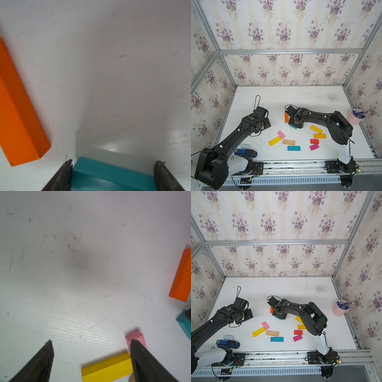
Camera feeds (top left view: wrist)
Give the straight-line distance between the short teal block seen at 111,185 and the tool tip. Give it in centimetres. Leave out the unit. 1.3
